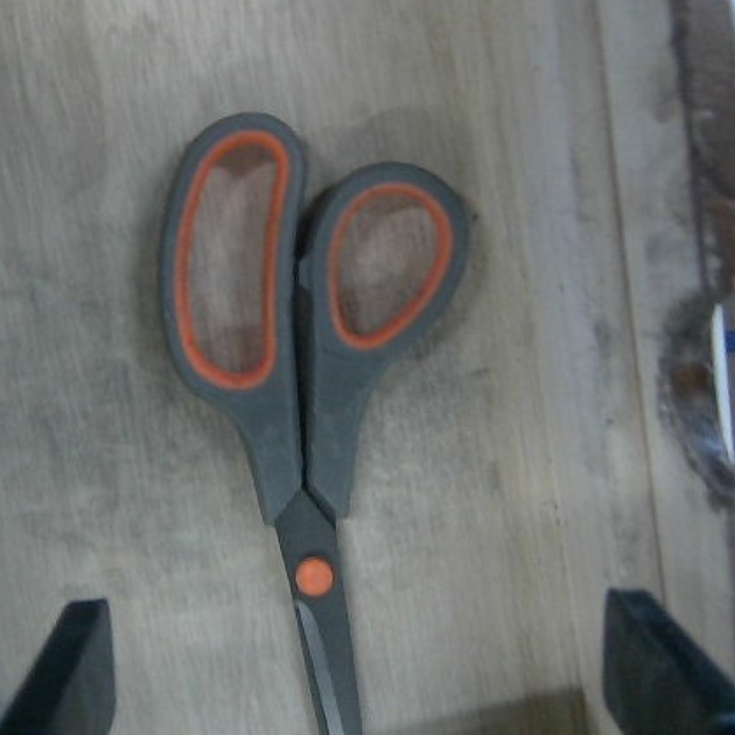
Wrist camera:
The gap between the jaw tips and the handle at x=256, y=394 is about 6.4 cm.
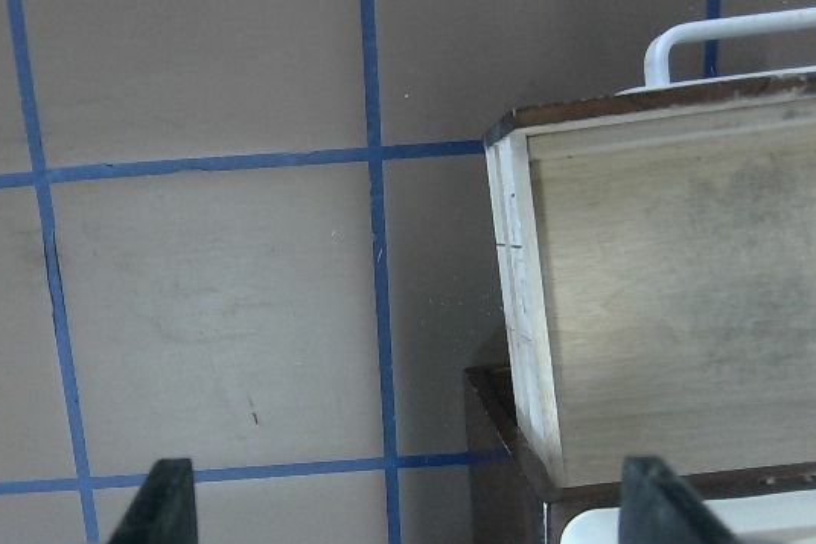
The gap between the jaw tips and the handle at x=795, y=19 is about 34.2 cm.
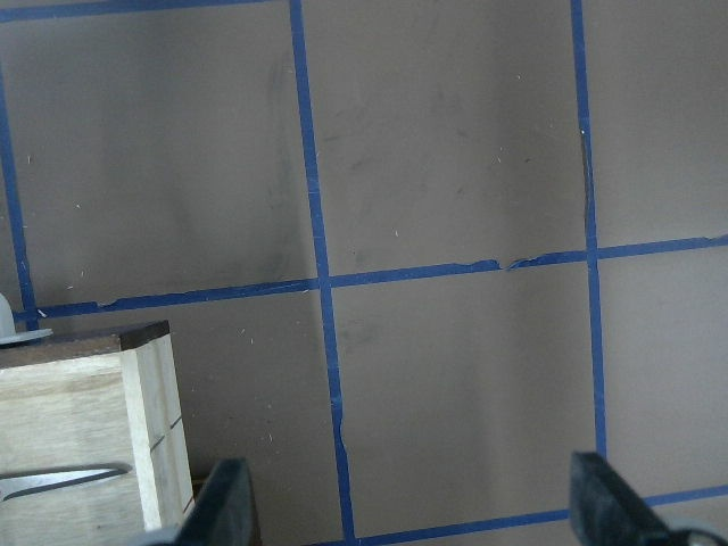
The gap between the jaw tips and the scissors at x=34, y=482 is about 28.7 cm.
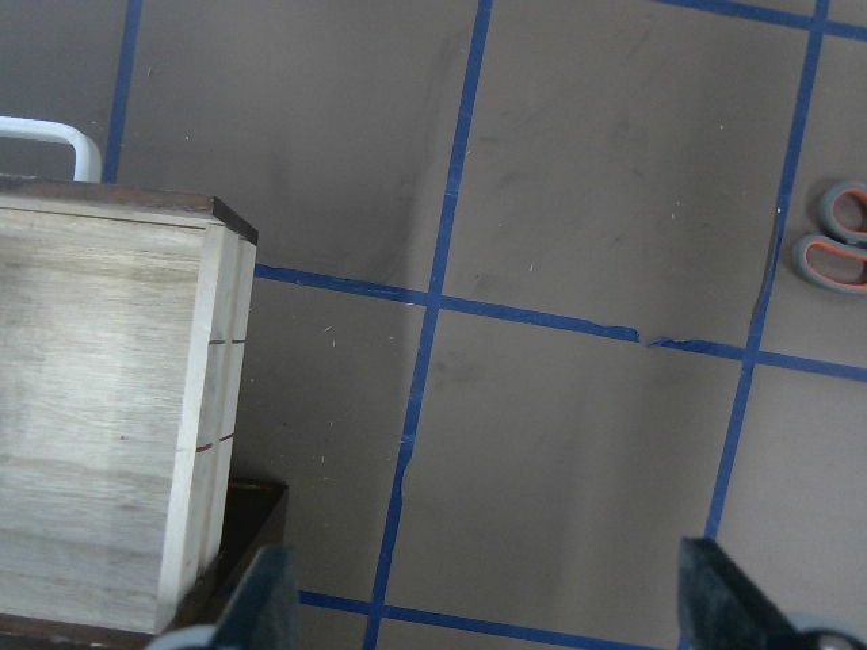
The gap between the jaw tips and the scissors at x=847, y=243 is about 42.6 cm.
